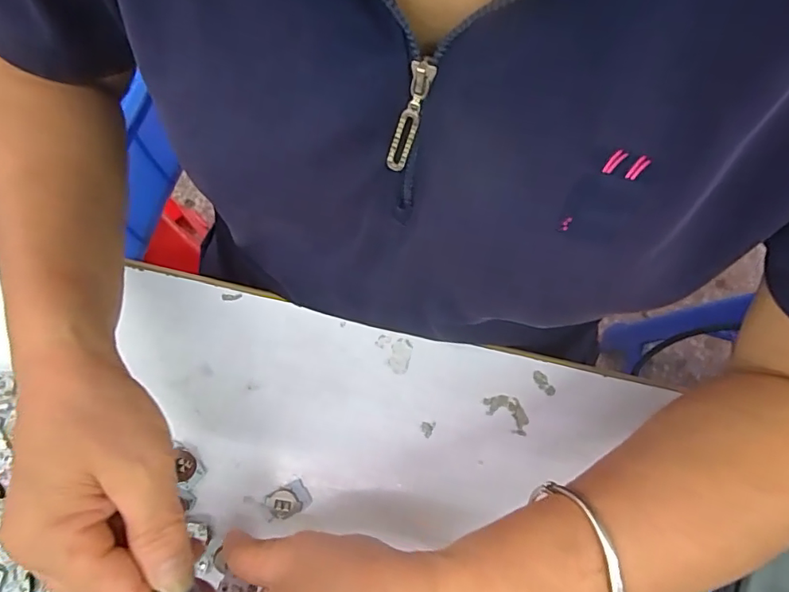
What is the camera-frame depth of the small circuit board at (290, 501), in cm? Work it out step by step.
Opposite edges: (268, 512), (307, 488)
Real size across the line of sight ≈ 2.8 cm
Size in the image = √((307 - 268)² + (512 - 488)²) = 46 px
Focal length ≈ 500 px
Distance = focal length · real size / size in the image = 500 · 2.8 / 46 = 30.4 cm
